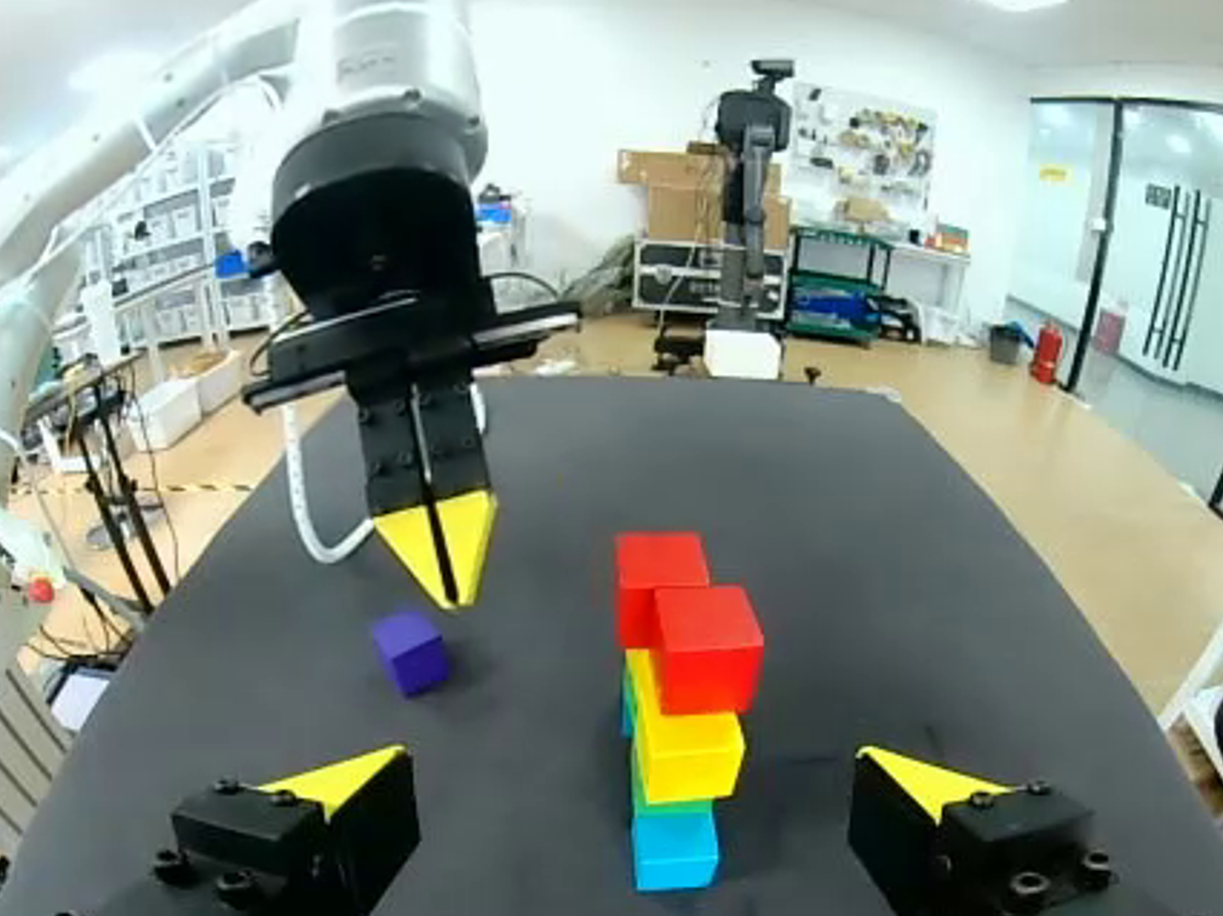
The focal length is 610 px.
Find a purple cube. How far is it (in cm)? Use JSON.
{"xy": [411, 650], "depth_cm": 28.7}
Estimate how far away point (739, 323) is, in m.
2.566
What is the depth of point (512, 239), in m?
3.351
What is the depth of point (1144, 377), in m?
2.874
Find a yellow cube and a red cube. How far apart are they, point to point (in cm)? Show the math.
Yellow cube: at (690, 753), depth ≈ 18.2 cm
Red cube: at (710, 644), depth ≈ 17.9 cm
Difference across the image ≈ 3.6 cm
Depth difference = 18.2 − 17.9 = 0.3 cm
Straight-line distance = √(difference across the image² + depth difference²) = √(3.6² + 0.3²) = 3.6 cm
